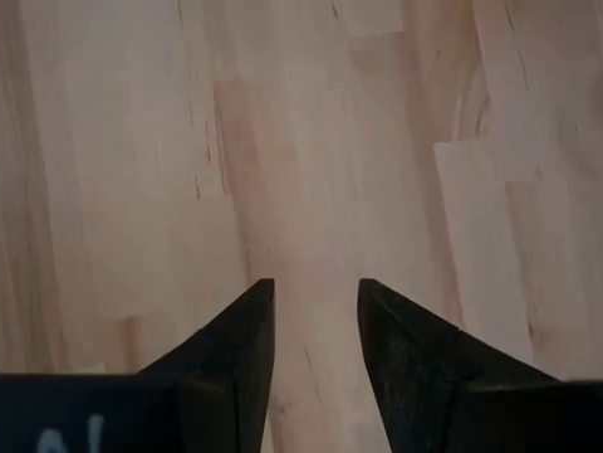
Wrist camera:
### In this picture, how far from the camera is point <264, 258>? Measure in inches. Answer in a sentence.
Point <264, 258> lies at roughly 10.3 in from the camera.

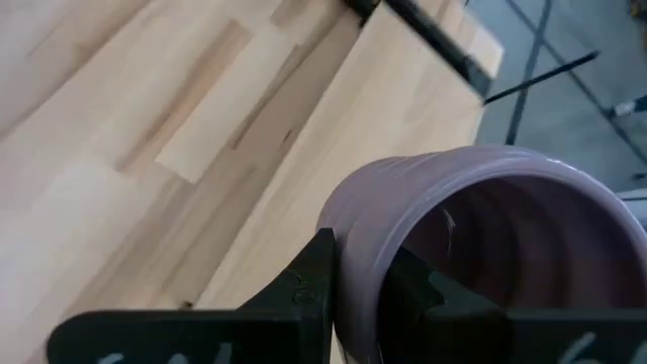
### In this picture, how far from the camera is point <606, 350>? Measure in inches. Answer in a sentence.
Point <606, 350> lies at roughly 1.4 in from the camera.

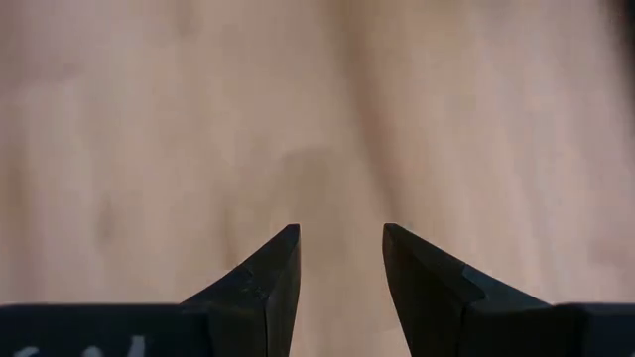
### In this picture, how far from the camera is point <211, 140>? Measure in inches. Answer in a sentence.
Point <211, 140> lies at roughly 9.8 in from the camera.

